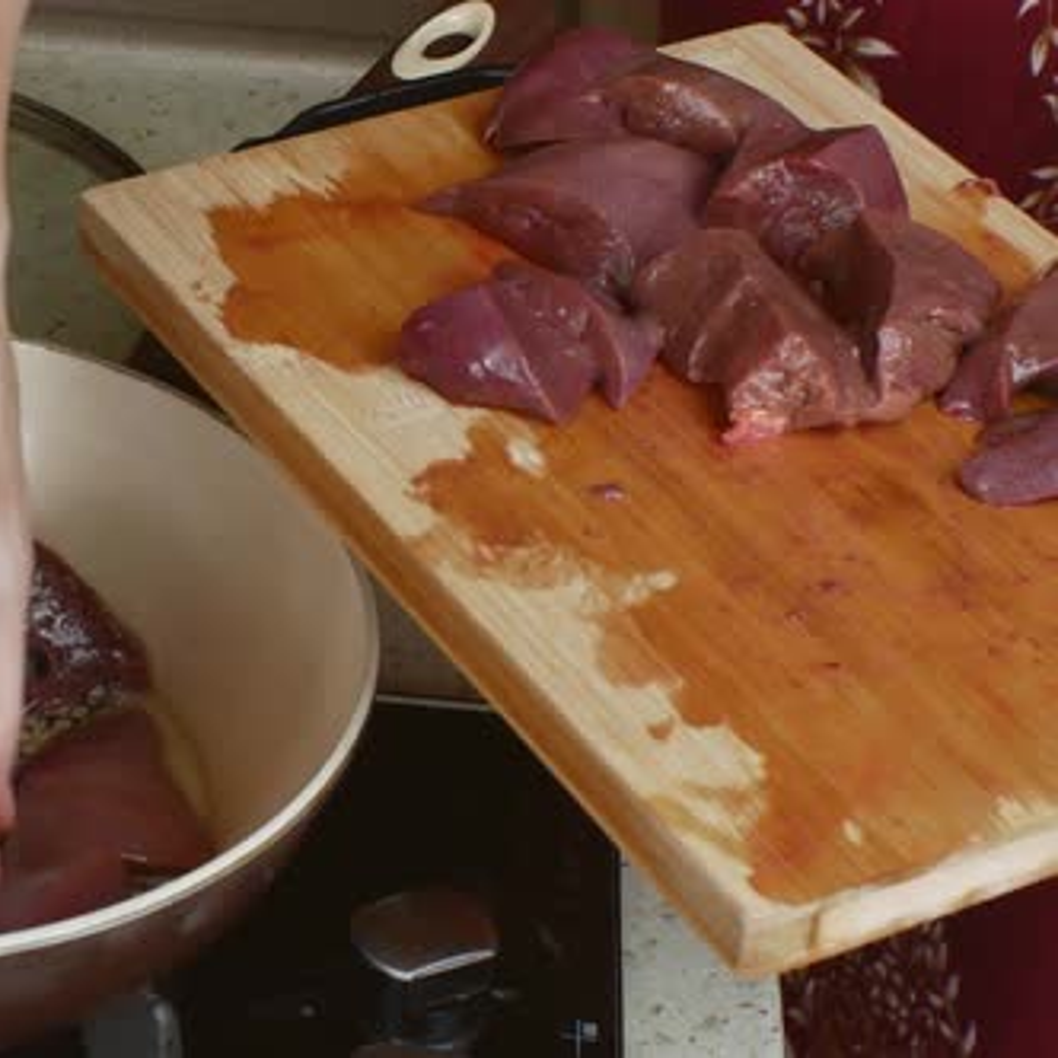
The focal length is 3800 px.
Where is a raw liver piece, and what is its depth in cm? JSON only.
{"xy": [587, 205], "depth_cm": 108.9}
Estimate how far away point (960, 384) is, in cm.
105.8
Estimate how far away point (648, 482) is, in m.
1.029
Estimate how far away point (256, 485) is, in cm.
100.7
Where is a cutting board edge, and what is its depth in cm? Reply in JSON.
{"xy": [450, 638], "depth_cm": 99.0}
